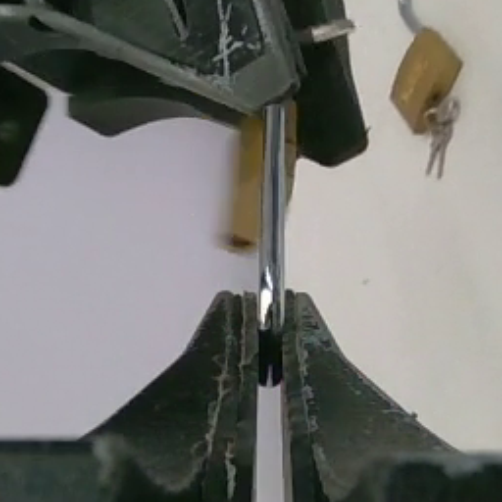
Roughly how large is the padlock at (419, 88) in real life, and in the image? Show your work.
Physical size ~ 6.8 cm
Endpoints: (404, 120), (444, 39)
Size in pixels = sqrt((444 - 404)**2 + (120 - 39)**2) = 90 px
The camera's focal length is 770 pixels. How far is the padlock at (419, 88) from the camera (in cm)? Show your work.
Distance from the camera = focal length * physical size / size in pixels = 770 * 6.8 / 90 = 58.2 cm
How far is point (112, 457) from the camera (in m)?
0.034
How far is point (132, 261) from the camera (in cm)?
87.8
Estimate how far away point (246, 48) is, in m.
0.172
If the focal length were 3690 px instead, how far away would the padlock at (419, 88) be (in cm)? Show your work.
Distance from the camera = focal length * physical size / size in pixels = 3690 * 6.8 / 90 = 278.8 cm
